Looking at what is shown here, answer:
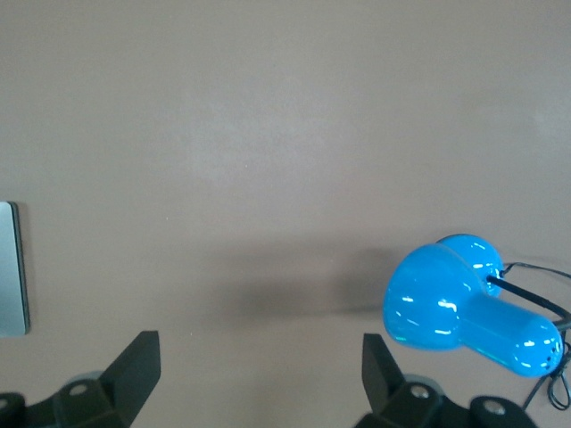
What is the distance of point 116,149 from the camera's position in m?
0.525

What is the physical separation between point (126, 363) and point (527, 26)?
0.691m

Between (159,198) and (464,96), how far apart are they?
19.88 inches

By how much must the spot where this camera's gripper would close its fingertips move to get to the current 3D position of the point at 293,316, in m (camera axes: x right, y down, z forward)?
(0.020, 0.106, 0.400)

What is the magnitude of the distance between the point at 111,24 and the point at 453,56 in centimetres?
52.3

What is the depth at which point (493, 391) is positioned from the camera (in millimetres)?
591

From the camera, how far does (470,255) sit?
56.1 cm

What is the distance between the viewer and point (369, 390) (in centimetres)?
13.6

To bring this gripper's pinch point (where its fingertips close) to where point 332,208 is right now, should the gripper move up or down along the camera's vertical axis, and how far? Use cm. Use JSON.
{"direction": "up", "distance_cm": 7.1}

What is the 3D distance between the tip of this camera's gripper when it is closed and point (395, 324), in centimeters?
22.2

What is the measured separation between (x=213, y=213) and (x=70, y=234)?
22.5 centimetres

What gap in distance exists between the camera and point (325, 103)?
1.747 ft

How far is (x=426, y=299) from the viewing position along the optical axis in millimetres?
329

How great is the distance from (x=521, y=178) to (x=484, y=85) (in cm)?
16.4

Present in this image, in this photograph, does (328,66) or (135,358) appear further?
(328,66)

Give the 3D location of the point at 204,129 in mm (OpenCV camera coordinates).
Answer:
(-127, -131, 528)

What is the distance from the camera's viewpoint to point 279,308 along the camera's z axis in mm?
561

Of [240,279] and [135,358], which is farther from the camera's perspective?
[240,279]

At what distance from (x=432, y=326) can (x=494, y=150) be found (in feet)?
1.201

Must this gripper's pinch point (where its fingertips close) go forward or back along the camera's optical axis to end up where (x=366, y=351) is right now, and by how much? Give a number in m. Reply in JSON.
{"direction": "back", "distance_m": 0.022}

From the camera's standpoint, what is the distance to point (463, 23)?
0.530m

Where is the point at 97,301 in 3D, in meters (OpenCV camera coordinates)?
(-0.303, 0.138, 0.546)

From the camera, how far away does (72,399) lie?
9.9cm

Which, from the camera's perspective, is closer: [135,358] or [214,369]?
[135,358]

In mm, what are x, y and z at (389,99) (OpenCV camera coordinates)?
(158, -181, 536)
